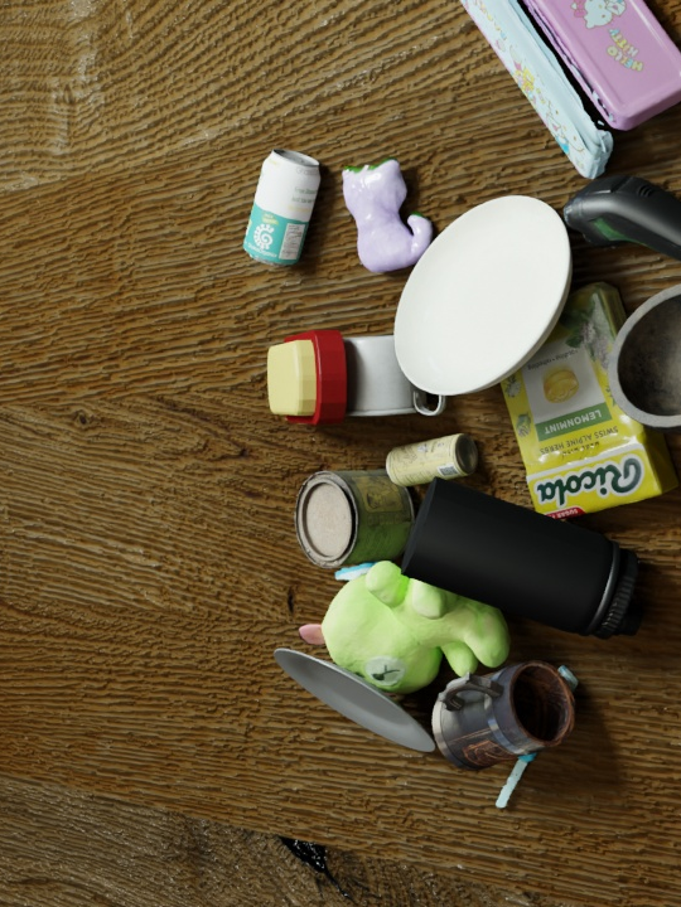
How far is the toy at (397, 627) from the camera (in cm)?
106.3
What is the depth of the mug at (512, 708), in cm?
101.4
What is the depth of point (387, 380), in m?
1.00
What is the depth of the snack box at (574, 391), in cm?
95.9
